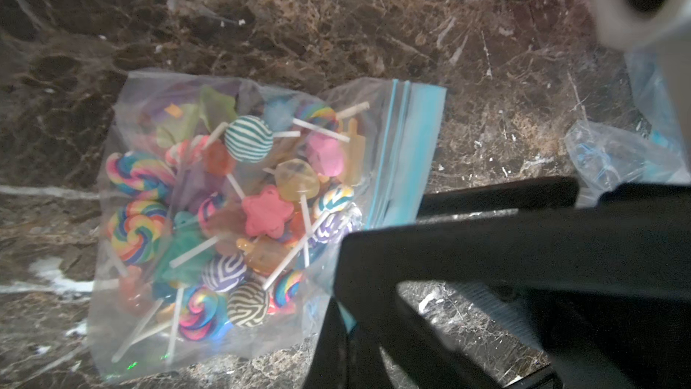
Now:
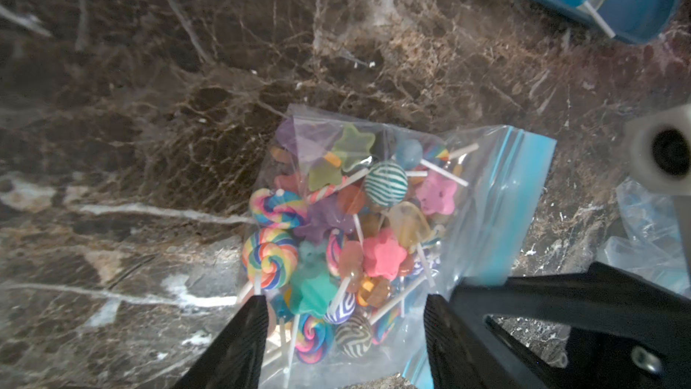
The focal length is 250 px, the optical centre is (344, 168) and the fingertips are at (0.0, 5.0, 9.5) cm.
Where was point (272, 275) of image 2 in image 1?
[137, 247]
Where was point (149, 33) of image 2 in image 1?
out of view
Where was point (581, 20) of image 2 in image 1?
out of view
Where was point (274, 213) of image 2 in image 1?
[133, 179]
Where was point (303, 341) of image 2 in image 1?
[187, 316]
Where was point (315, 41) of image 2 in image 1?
[169, 2]
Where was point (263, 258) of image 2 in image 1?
[129, 230]
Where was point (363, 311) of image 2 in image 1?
[257, 276]
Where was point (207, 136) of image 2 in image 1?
[58, 107]
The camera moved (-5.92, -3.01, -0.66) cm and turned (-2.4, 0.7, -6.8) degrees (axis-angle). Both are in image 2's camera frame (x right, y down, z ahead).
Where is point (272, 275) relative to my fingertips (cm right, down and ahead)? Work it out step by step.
Match in image 1: (137, 247)
Lens distortion: small
Corrected for the turn = (137, 247) rotated by (2.4, -0.7, 6.8) degrees = (127, 211)
Disparity in x = 127 - 272 = -145 px
Pixels from centre = 127 - 344 = -217 px
Depth = (focal length × move right - pixels from centre × move ahead) / disparity = (250 × (-5.92) - (-217) × (-0.66)) / (-145) = (-1480 - 143.22) / (-145) = -1623.22 / (-145) = 11.2 cm
Right of the camera ≈ -3.2 cm
Down from the camera ≈ 4.5 cm
From the fingertips = (right, down, depth) - fingertips = (-3.2, 4.5, 11.2) - (0.0, 5.0, 9.5) = (-3.2, -0.5, 1.7) cm
Would closing now pinch that exact spot? no
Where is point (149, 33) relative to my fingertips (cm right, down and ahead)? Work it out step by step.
Match in image 1: out of view, so can't triangulate
Depth ≈ 9.5 cm
Right of the camera ≈ -7.5 cm
Down from the camera ≈ -4.8 cm
From the fingertips = (right, down, depth) - fingertips = (-7.5, -4.8, 9.5) - (0.0, 5.0, 9.5) = (-7.5, -9.8, 0.0) cm
Would closing now pinch that exact spot? no
